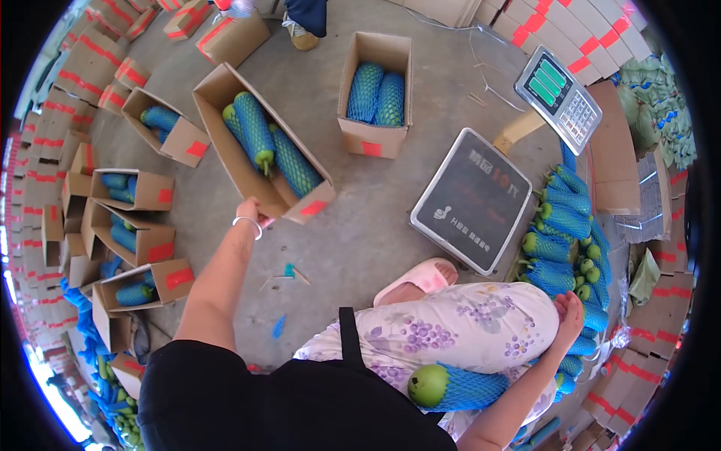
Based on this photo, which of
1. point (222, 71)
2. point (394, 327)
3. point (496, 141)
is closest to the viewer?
point (394, 327)

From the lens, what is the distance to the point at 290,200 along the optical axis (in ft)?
2.162

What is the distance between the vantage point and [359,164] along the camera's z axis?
658 millimetres

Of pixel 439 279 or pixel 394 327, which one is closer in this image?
pixel 394 327

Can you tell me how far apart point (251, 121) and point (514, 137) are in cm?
78.3

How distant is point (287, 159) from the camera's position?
0.594 m

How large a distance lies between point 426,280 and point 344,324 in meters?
0.287

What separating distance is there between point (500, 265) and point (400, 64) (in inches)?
26.07

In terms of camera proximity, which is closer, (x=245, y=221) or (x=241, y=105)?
(x=245, y=221)

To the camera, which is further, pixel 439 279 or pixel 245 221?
pixel 439 279

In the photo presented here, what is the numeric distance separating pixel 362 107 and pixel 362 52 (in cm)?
18.5

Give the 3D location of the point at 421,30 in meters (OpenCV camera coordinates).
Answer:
(0.275, -0.727, 0.645)

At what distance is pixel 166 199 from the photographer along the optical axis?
2.262 feet

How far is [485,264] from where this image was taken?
553 millimetres

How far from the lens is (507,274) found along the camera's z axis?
623mm

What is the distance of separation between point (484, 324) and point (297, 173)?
1.778 ft

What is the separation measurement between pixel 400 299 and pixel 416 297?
4.9 centimetres

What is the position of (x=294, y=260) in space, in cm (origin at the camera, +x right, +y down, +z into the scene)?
(-16.6, 12.4, 66.4)

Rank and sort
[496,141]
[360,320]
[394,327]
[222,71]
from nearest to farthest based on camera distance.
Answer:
[394,327] → [360,320] → [222,71] → [496,141]

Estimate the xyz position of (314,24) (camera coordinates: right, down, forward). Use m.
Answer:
(-0.124, -0.659, 0.575)

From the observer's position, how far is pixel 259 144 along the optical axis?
1.820 ft

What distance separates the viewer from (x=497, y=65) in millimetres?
659

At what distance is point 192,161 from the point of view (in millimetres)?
663
